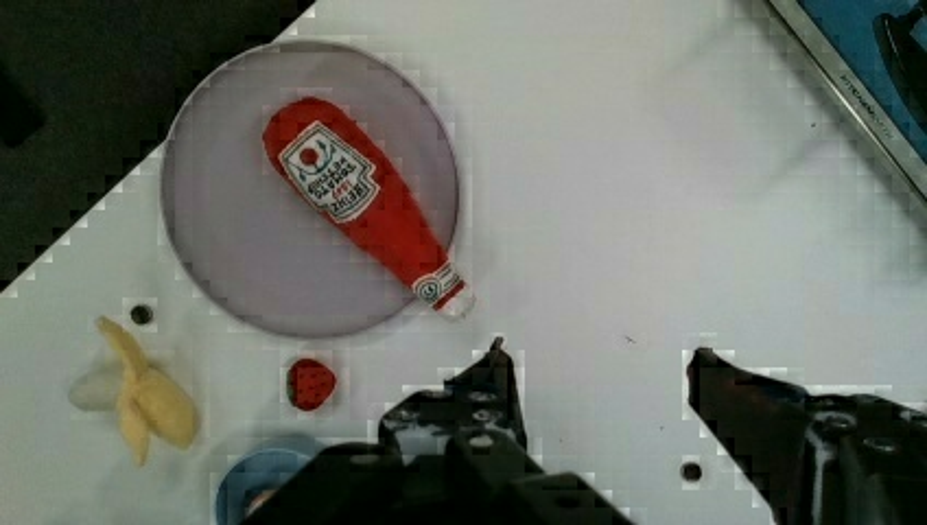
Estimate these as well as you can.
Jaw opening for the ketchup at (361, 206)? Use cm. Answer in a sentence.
That'd be about 6.1 centimeters.

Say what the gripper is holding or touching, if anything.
The gripper's jaws are open and it isn't holding anything.

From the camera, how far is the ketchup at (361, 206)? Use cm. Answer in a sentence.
Its depth is about 52.9 centimeters.

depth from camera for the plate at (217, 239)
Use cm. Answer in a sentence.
That's 56.2 centimeters.

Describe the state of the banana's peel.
Partly peeled

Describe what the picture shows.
A robot gripper is over a white table with a red Heinz ketchup bottle on a round greyish plate, a toy banana, a strawberry and a partly hidden blue round container nearby.

